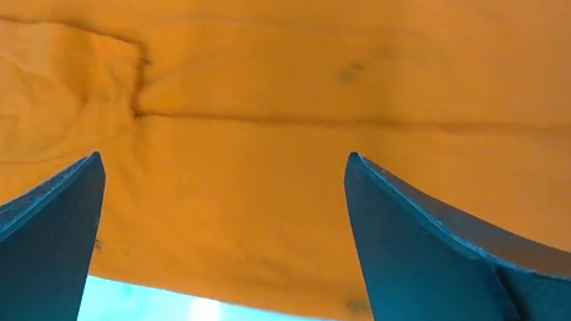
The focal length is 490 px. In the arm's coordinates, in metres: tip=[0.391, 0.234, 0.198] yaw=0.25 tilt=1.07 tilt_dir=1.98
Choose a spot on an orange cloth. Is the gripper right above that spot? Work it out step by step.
Orange cloth: at (428, 24)
Where the gripper would land: (304, 179)
Error right in the picture: about 0.083 m
Error up in the picture: about 0.096 m
Picture right, in the arm's axes = (cos(yaw), sin(yaw)) = (cos(0.25), sin(0.25)) = (0.969, 0.247)
Picture up, in the arm's axes = (-sin(yaw), cos(yaw)) = (-0.247, 0.969)
Move = error right * picture right + error up * picture up = 0.083 * (0.969, 0.247) + 0.096 * (-0.247, 0.969) = (0.057, 0.114) m
Goal = tip + move = (0.391, 0.234) + (0.057, 0.114) = (0.448, 0.348) m
Distance to move = sqrt(0.057^2 + 0.114^2) = 0.127 m
Lined up (within 0.02 m)? 0.127 >= 0.02, so no
